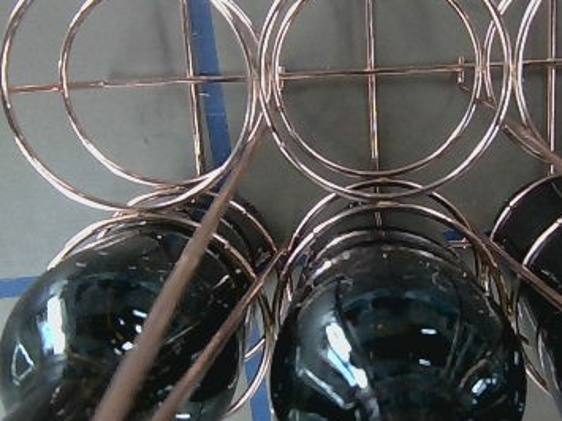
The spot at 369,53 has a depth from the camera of 35.2 centimetres.
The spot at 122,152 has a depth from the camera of 37.9 centimetres.
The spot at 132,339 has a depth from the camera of 20.2 centimetres.
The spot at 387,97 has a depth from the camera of 35.8 centimetres.
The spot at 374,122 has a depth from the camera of 35.9 centimetres.
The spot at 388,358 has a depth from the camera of 17.4 centimetres.
